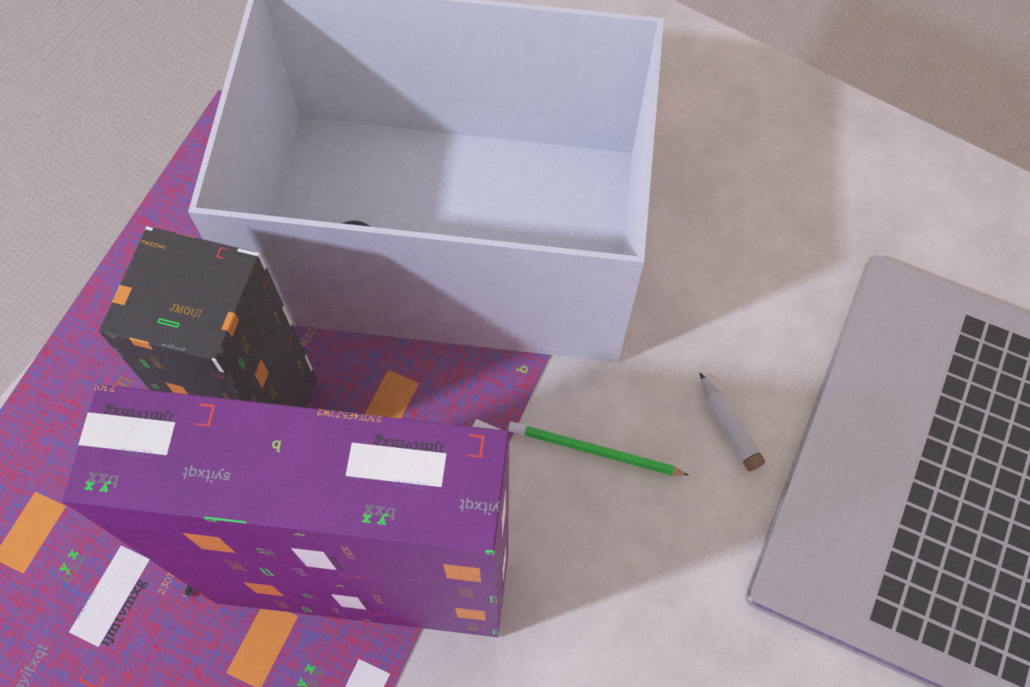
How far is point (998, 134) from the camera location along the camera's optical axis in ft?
6.38

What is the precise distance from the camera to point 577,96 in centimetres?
84.4

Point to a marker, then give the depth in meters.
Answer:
(732,425), 0.798 meters

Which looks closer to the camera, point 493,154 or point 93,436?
point 93,436

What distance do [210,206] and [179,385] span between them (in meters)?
0.13

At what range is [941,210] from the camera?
892 mm

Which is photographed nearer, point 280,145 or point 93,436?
point 93,436

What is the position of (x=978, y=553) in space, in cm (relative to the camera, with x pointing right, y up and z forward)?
(33.8, -15.3, 76.3)

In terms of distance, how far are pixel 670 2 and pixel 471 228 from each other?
1.001 ft

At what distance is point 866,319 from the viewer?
2.749 feet

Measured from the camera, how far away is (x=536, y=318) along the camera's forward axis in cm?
77.4

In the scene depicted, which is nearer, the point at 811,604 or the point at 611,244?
the point at 811,604

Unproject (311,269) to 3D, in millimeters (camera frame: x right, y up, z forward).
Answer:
(-145, 53, 744)

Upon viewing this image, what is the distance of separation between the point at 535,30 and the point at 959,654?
541mm

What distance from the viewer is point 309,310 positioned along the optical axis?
2.665 ft

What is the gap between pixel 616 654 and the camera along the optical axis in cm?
74.5

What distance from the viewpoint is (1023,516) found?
774 mm

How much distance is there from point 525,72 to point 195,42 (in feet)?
4.57
